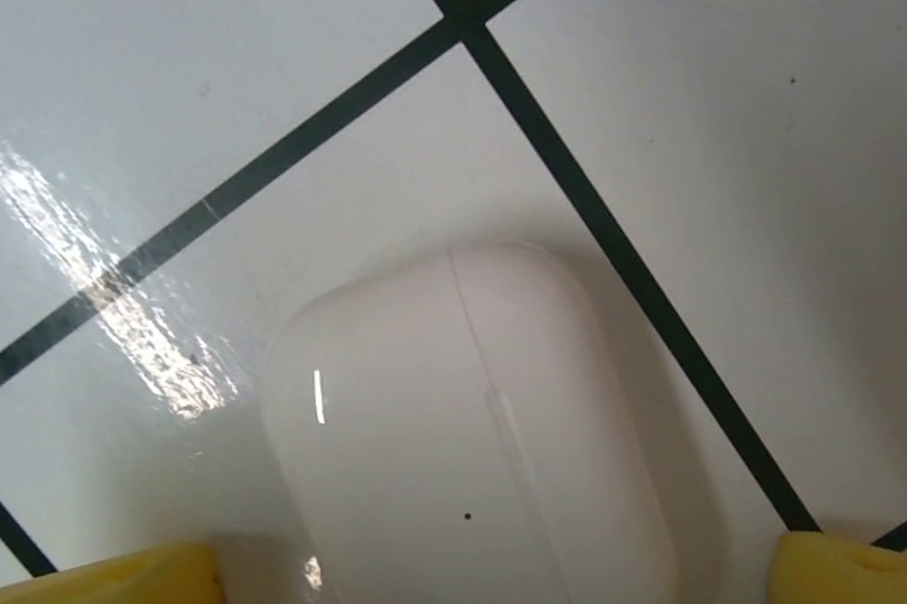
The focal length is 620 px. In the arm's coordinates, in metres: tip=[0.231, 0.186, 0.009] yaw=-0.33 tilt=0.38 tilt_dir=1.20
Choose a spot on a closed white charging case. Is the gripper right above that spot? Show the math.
Closed white charging case: at (472, 467)
Where the gripper would land: (492, 569)
Error right in the picture ≈ -0.003 m
Error up in the picture ≈ 0.021 m
Picture right, in the arm's axes = (cos(yaw), sin(yaw)) = (cos(-0.33), sin(-0.33)) = (0.946, -0.324)
Picture up, in the arm's axes = (-sin(yaw), cos(yaw)) = (0.324, 0.946)
Move = error right × picture right + error up × picture up = -0.003 × (0.946, -0.324) + 0.021 × (0.324, 0.946) = (0.004, 0.021) m
Target = tip + move = (0.231, 0.186) + (0.004, 0.021) = (0.235, 0.207) m
Length of the move = √(0.004² + 0.021²) = 0.021 m
Lined up (within 0.02 m)? 0.021 ≥ 0.02, so no
